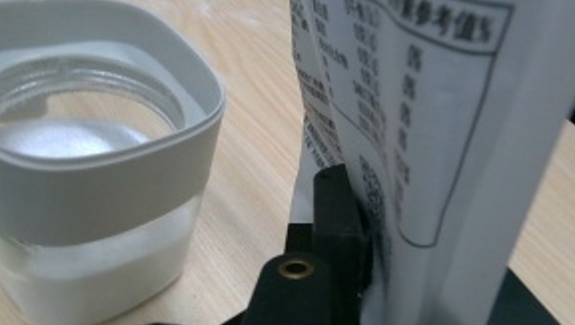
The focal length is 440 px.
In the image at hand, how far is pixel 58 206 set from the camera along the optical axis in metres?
0.12

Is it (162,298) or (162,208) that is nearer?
(162,208)

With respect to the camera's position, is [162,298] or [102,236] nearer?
[102,236]

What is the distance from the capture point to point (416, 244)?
58 mm

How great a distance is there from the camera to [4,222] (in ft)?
0.41

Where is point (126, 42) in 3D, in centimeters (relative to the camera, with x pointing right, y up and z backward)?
(-6.1, 4.6, -17.2)

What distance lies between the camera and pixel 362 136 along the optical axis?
0.248 ft

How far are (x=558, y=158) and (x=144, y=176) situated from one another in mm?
418

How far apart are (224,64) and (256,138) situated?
81 mm

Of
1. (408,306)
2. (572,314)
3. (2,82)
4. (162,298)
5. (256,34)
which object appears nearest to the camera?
(408,306)

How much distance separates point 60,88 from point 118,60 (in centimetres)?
2.4

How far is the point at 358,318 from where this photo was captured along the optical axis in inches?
3.11

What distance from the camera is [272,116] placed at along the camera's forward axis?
0.31m

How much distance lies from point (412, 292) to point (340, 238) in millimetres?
18

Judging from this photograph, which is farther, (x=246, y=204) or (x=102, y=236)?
(x=246, y=204)

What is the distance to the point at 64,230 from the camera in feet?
0.42

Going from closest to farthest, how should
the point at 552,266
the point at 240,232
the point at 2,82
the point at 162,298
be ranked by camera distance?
the point at 2,82 → the point at 162,298 → the point at 240,232 → the point at 552,266

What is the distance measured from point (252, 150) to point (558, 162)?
0.31m

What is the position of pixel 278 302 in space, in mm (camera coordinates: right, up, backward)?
(-1, -21, -64)

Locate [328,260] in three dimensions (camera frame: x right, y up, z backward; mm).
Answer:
(7, -18, -78)

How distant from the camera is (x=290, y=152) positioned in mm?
292

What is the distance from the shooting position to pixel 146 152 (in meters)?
0.12
